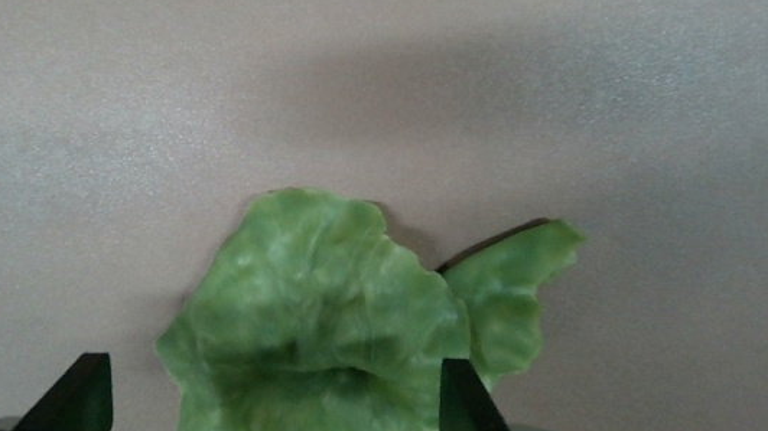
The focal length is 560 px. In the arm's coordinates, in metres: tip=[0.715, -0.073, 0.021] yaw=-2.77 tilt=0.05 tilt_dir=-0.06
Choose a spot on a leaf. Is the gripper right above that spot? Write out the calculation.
Leaf: pixel (322, 369)
Going straight down, the gripper lands at: (279, 372)
Error right in the image ~ 0.014 m
Error up in the image ~ 0.000 m
Image right, in the arm's axes = (cos(yaw), sin(yaw)) = (cos(-2.77), sin(-2.77)) = (-0.932, -0.363)
Image up, in the arm's axes = (-sin(yaw), cos(yaw)) = (0.363, -0.932)
Move = error right * image right + error up * image up = 0.014 * (-0.932, -0.363) + 0.000 * (0.363, -0.932) = (-0.013, -0.005) m
Goal = tip + move = (0.715, -0.073) + (-0.013, -0.005) = (0.702, -0.078) m
Length of the move = sqrt((-0.013)**2 + (-0.005)**2) = 0.014 m
Lined up (within 0.02 m)? 0.014 < 0.02, so yes
